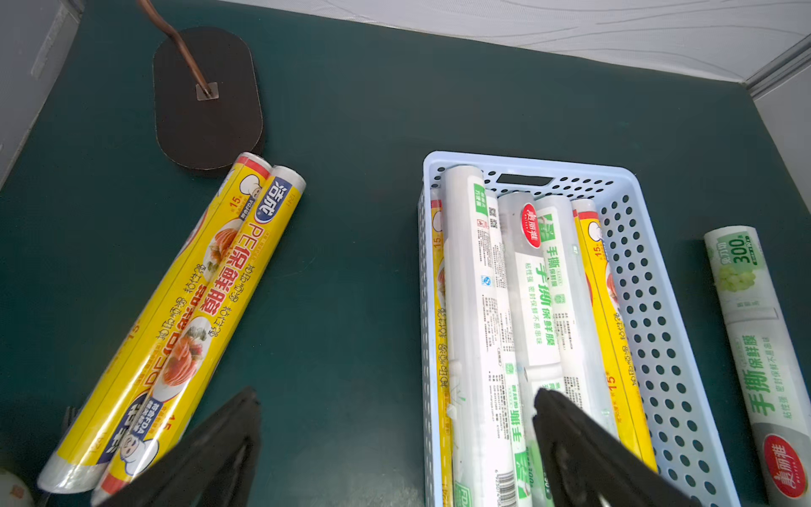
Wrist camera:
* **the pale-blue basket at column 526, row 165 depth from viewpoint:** 31.9 cm
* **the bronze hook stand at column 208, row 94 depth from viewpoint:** 36.0 cm
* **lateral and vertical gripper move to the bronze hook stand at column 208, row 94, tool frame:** left 24.2 cm, up 8.4 cm
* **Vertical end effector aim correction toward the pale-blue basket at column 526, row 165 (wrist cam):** up
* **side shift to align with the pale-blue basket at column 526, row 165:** right 14.1 cm
